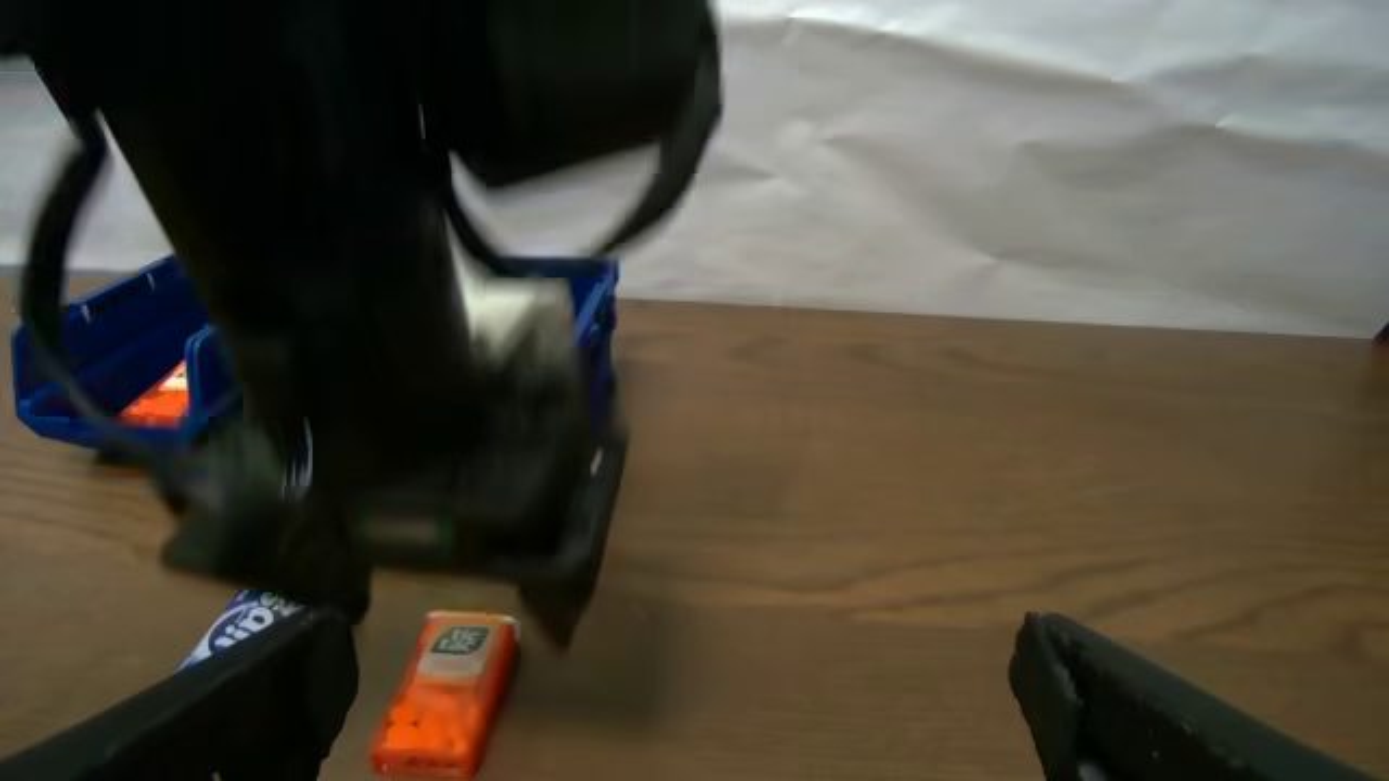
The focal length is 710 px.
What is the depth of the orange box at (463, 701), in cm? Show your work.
Physical span ≈ 3.7 cm
Edges: (405, 681), (495, 713)
Apparent span = √((495 - 405)² + (713 - 681)²) = 96 px
Depth = focal length · physical span / apparent span = 710 · 3.7 / 96 = 27.4 cm
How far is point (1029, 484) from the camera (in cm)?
40.5
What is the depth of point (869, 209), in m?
0.563
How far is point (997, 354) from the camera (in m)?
0.547
